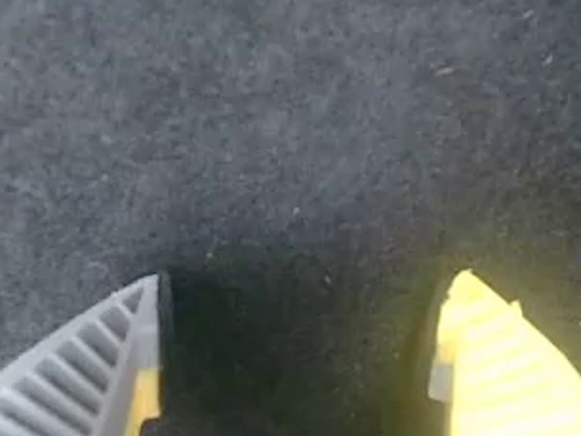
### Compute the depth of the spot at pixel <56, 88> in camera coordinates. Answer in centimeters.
Close to 11.2 centimeters.

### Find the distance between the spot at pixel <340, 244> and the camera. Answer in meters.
It's roughly 0.122 meters from the lens.

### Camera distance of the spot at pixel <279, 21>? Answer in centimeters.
11.1 centimeters or so.

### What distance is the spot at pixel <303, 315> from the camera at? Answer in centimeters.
Its depth is about 12.7 centimeters.

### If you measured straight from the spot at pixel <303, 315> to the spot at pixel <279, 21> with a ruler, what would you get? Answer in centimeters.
They're about 4.3 centimeters apart.

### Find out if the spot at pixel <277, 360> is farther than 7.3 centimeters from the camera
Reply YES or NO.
YES

